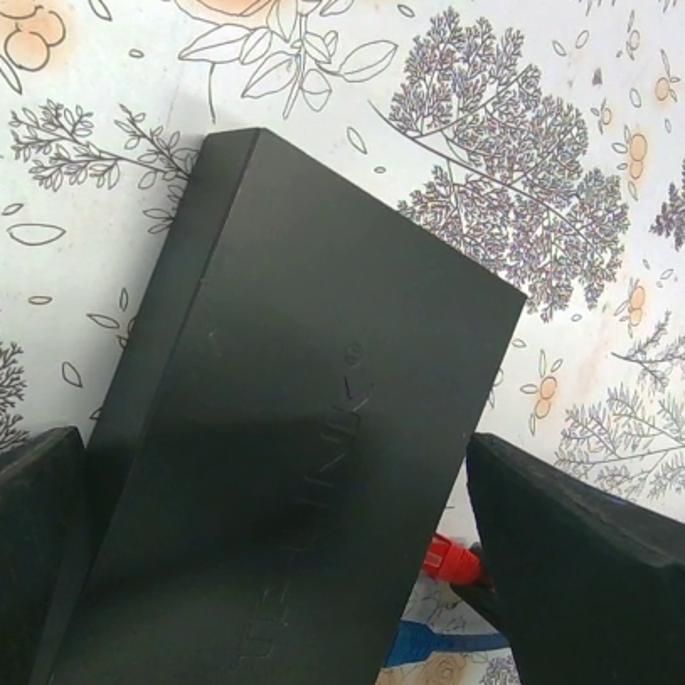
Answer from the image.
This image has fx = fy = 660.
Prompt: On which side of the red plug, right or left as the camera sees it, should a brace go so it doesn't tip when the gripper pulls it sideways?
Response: left

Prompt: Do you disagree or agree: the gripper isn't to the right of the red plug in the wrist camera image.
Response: agree

